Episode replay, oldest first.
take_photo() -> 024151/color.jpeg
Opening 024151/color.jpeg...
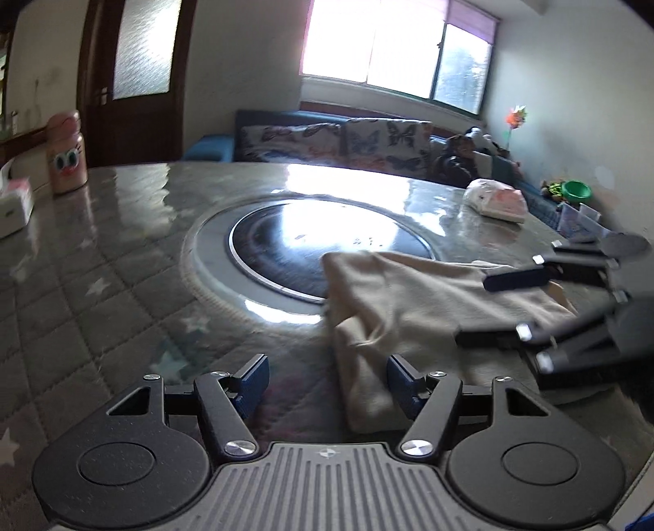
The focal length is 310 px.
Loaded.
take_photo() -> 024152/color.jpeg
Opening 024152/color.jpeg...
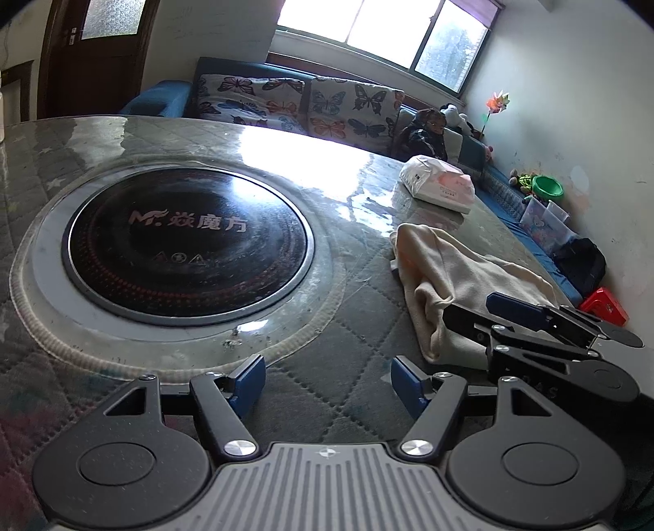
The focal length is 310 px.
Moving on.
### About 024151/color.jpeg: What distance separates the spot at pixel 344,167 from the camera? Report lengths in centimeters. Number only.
179.5

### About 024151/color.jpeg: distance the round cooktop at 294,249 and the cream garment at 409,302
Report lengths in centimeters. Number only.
14.2

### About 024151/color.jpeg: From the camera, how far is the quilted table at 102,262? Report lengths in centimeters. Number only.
23.0

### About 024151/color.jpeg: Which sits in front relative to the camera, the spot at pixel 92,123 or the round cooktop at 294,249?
round cooktop at 294,249

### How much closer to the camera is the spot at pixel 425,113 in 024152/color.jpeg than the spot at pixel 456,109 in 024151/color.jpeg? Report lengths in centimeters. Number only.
88.8

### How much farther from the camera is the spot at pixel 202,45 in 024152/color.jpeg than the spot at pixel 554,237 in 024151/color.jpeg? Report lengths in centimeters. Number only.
72.3

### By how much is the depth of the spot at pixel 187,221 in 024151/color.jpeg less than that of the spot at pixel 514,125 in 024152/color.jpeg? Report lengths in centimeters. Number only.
169.1

